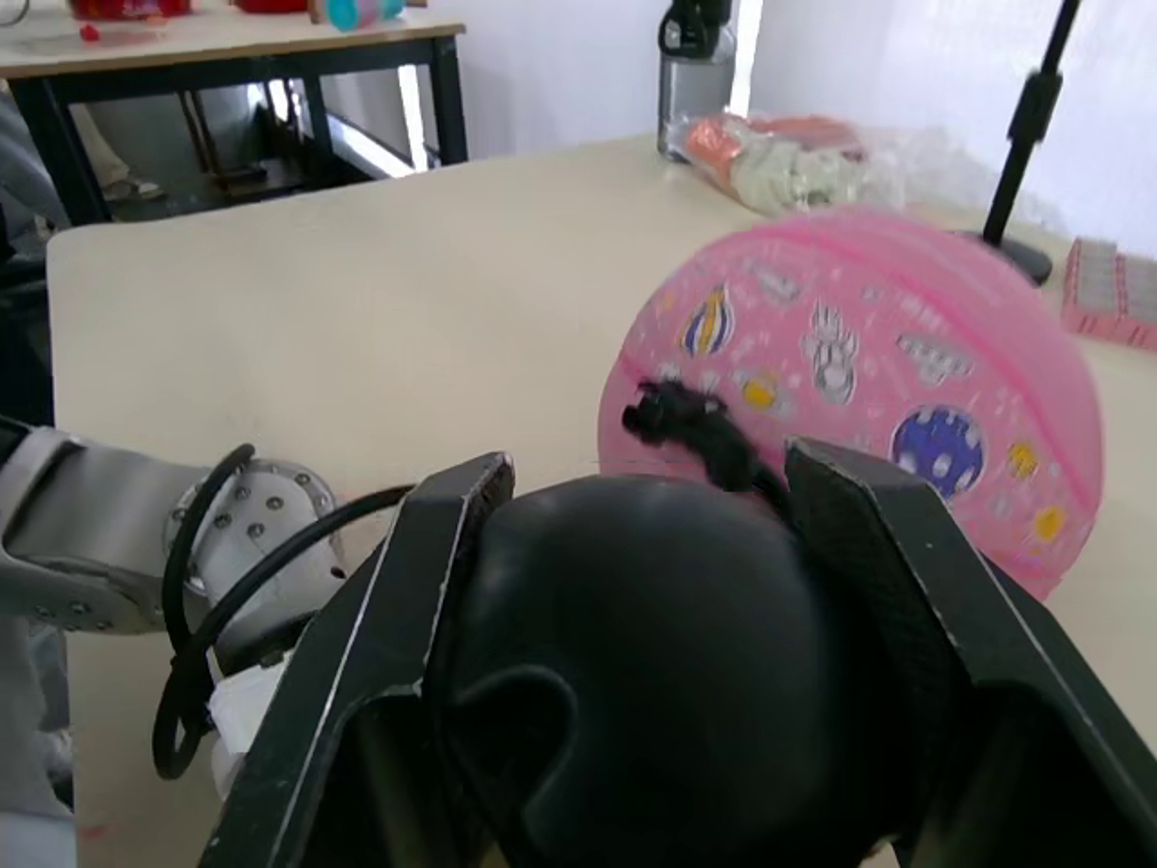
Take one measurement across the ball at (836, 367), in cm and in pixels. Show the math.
Physical span ≈ 15.8 cm
Edge pixels: (640, 310), (1103, 446)
Span in the image = √((1103 - 640)² + (446 - 310)²) = 483 px
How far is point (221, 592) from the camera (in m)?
0.233
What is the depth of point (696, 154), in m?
0.765
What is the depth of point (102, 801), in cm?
25.3
